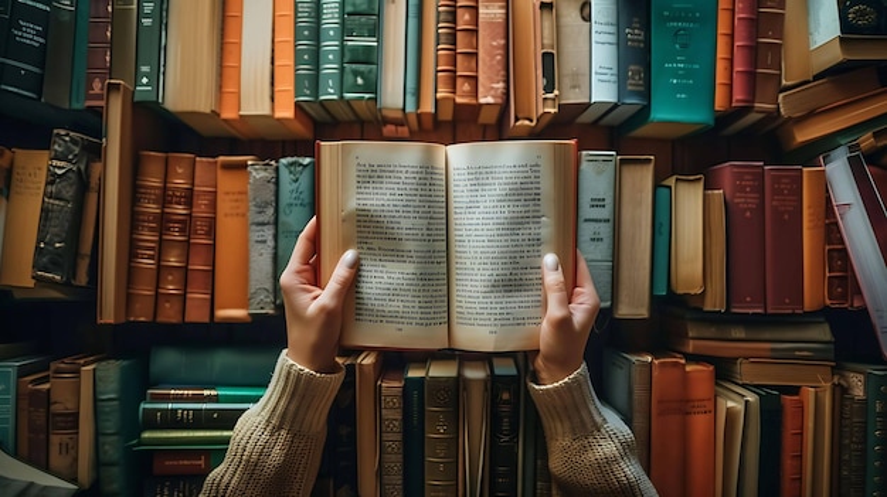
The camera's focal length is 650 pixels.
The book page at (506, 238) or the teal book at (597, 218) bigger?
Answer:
The book page.
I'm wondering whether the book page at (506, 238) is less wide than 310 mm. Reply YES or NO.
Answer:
YES.
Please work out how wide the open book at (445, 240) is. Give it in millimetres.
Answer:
Approximately 265 mm.
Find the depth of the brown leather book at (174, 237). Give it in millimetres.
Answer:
Approximately 772 mm.
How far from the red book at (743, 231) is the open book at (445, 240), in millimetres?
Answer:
Approximately 359 mm.
